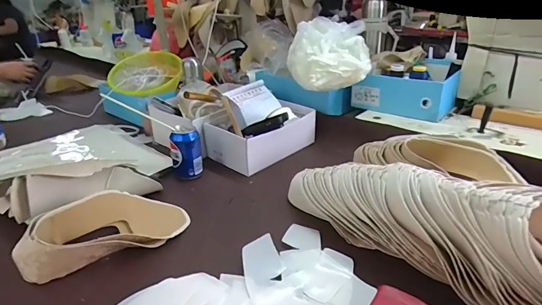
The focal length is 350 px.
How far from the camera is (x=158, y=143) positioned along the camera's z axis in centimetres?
99.3

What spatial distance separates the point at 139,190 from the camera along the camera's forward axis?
70.0 centimetres

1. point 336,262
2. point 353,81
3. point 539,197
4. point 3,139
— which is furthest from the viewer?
point 3,139

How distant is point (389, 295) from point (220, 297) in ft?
0.73

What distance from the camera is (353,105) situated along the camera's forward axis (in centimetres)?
96.7

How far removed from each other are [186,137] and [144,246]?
266mm

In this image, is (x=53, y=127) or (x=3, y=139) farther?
(x=53, y=127)

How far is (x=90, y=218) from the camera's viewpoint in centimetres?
61.0

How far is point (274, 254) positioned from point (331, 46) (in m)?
0.53

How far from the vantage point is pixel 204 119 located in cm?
84.3

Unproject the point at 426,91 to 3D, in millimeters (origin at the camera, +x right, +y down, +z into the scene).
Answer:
(378, -147, 842)

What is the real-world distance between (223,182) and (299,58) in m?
0.36

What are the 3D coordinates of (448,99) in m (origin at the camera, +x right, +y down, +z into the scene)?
(0.437, -0.132, 0.858)

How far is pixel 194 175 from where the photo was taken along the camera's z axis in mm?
777

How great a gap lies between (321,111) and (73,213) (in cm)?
66.1

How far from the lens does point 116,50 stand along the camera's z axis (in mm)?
1765

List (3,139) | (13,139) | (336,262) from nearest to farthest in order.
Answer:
(336,262) < (3,139) < (13,139)

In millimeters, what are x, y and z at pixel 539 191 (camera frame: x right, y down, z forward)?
(335, 49, 434)

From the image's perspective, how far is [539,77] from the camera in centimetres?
79.7

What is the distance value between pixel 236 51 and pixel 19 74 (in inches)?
40.37

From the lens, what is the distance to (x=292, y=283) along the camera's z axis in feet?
1.64

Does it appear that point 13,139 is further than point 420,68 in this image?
Yes

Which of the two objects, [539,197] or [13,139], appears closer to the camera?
[539,197]
